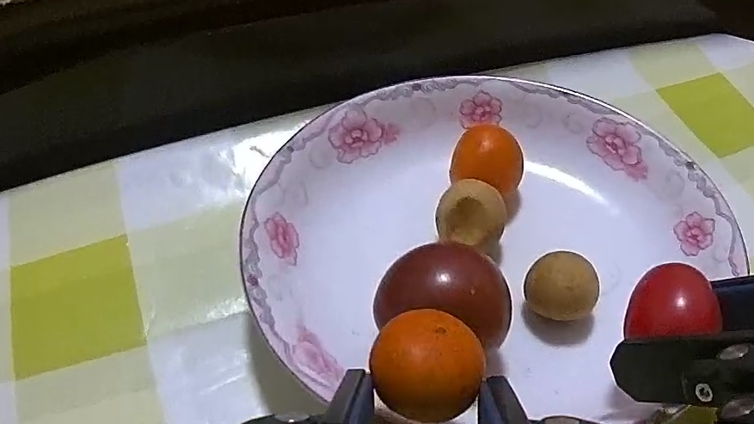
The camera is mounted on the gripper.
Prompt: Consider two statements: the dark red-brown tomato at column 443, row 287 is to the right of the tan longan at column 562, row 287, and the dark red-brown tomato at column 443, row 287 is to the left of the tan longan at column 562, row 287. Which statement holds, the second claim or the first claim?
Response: The second claim.

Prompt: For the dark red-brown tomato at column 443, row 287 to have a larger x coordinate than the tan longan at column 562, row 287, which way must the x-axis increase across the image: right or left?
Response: Left.

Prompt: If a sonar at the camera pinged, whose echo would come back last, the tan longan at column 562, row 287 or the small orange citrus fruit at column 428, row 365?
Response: The tan longan.

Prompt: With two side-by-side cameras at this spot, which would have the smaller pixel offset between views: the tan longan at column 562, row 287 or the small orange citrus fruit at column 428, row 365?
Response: The tan longan.

